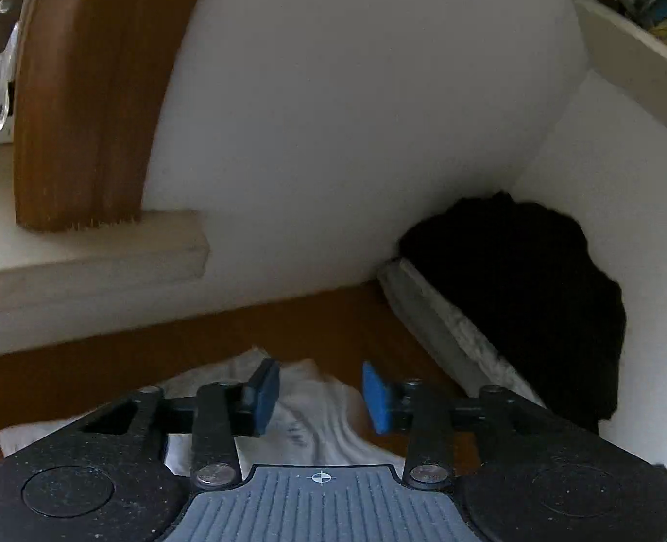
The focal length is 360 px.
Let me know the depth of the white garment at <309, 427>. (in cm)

23.5 cm.

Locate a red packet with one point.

I can't find the red packet in this picture.

